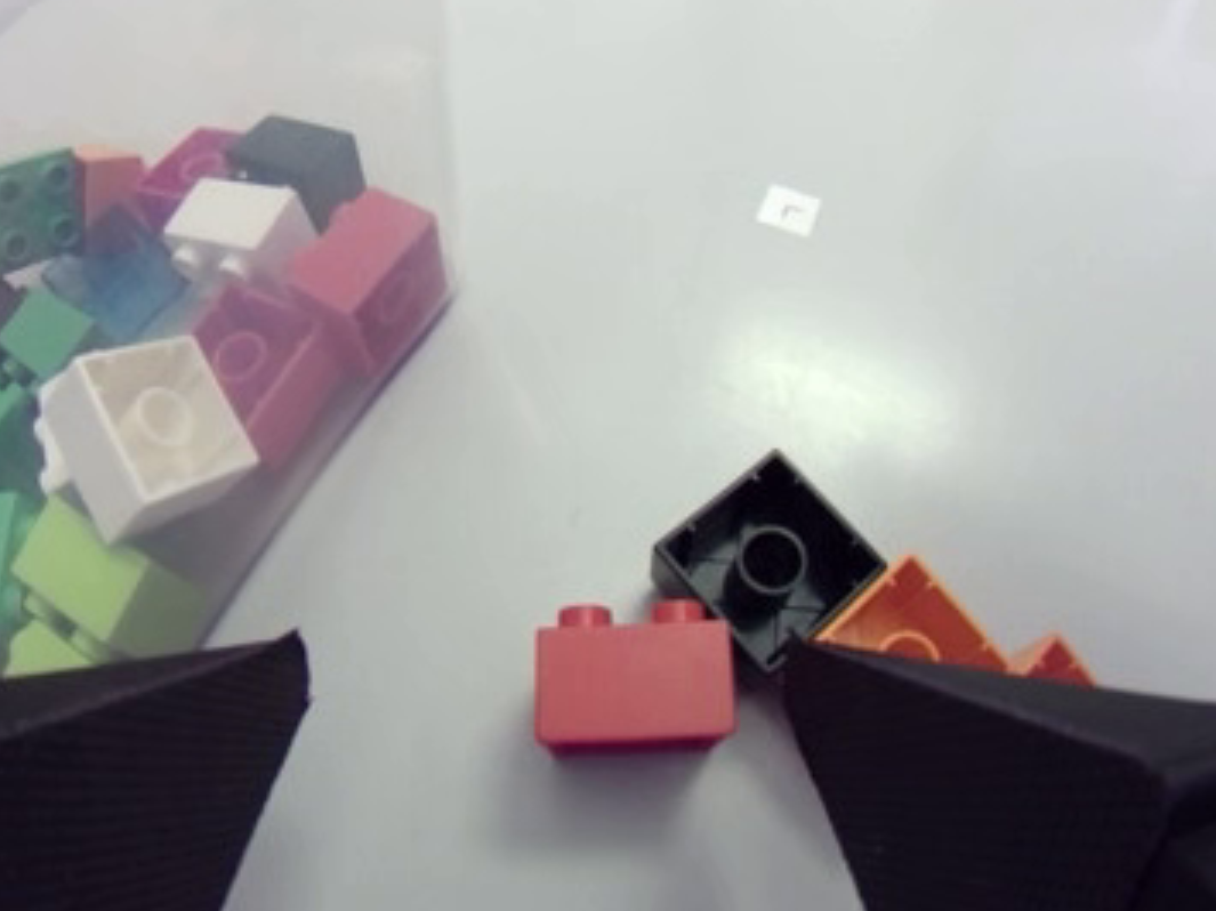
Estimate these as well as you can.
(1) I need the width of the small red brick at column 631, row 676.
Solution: 20mm
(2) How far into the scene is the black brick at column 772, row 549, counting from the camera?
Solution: 137mm
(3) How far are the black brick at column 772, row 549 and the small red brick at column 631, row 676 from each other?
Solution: 38mm
